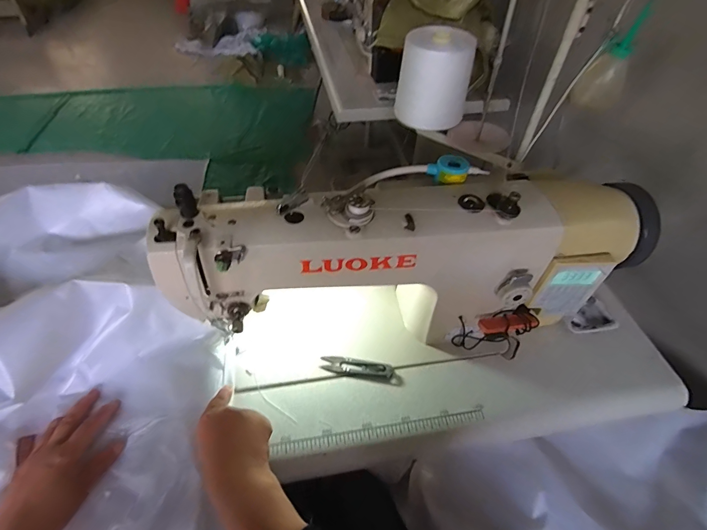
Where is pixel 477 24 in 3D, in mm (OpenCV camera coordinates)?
(343, -666, 1035)

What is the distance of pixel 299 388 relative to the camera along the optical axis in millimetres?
506

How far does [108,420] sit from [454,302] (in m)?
0.452

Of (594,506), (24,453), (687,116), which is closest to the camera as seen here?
(24,453)

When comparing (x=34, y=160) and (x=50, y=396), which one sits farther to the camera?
(x=34, y=160)

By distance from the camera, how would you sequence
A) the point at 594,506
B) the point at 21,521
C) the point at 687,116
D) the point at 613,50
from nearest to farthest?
the point at 21,521
the point at 613,50
the point at 594,506
the point at 687,116

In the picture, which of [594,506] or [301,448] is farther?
[594,506]

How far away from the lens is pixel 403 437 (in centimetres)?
47.3

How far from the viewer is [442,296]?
19.14 inches

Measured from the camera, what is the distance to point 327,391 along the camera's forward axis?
0.504 metres

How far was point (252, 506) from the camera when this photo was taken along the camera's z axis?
1.118 ft

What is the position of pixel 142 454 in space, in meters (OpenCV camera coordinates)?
(-0.243, 0.218, 0.432)

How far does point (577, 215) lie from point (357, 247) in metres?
0.277

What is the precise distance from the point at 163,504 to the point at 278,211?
350mm

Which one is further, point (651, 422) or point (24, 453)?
point (651, 422)

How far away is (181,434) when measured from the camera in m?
0.442

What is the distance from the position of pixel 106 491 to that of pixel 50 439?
0.085 metres

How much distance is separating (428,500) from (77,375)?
0.638 m

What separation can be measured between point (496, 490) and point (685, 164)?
2.438 ft

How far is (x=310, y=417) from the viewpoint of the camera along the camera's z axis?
0.480 m

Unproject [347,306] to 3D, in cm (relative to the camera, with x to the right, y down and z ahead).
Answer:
(-1.0, 6.7, 59.5)

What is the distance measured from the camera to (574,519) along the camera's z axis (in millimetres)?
560

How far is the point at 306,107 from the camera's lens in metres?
2.521
